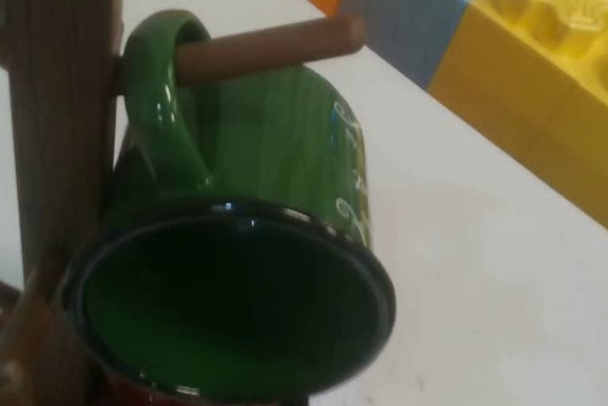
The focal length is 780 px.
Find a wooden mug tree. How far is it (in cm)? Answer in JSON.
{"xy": [17, 349], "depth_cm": 19.7}
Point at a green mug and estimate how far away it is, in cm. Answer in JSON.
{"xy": [230, 284], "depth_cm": 26.7}
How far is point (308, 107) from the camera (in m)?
0.235
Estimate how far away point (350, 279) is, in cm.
23.0
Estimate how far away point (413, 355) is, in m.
0.481
